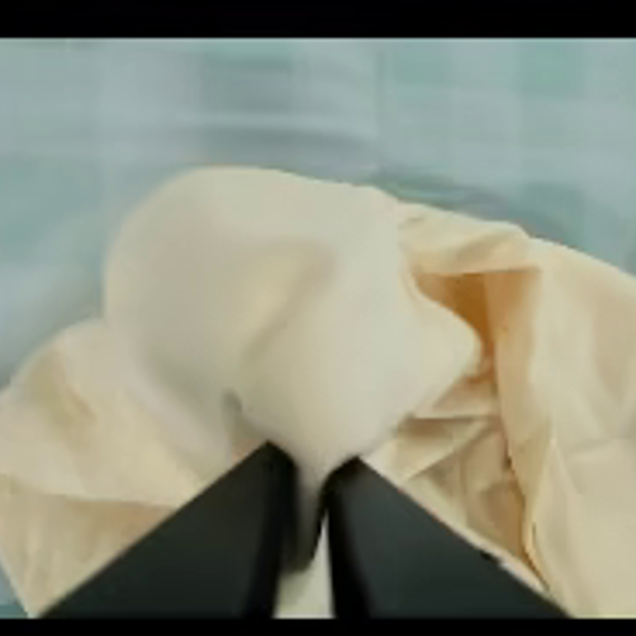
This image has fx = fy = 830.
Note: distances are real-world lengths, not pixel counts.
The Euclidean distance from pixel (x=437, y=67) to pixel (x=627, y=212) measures 0.129 m.
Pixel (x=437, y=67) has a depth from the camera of 0.366 m.
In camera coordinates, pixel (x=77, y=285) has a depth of 0.293 m.
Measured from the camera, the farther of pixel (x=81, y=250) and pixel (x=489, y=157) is pixel (x=489, y=157).
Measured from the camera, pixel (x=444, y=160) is 0.367 m away.
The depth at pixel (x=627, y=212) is 0.419 m.
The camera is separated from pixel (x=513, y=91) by 0.385 m.
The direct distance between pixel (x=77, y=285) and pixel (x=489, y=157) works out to 0.193 m.
